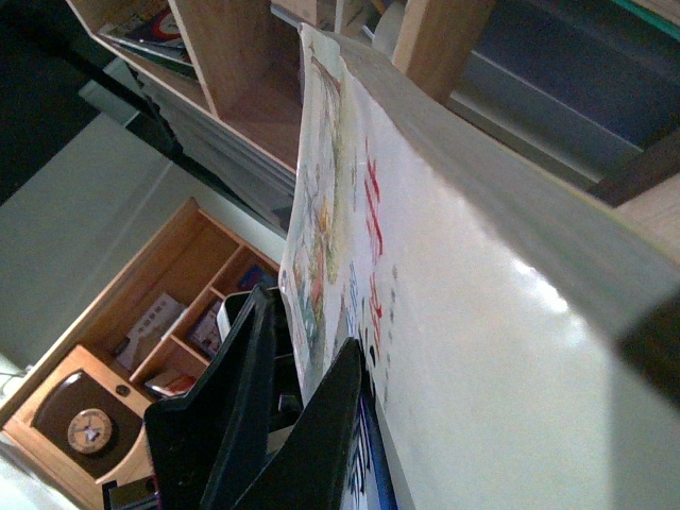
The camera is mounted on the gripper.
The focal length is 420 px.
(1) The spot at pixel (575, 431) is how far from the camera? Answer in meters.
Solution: 0.043 m
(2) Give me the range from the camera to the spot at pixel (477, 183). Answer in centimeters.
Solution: 6.6 cm
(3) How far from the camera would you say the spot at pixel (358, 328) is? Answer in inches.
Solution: 3.9 in
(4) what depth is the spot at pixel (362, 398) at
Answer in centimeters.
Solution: 9.1 cm
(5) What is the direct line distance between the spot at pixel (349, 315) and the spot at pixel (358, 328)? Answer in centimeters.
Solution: 0.8 cm
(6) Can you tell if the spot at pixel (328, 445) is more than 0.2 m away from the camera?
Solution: no
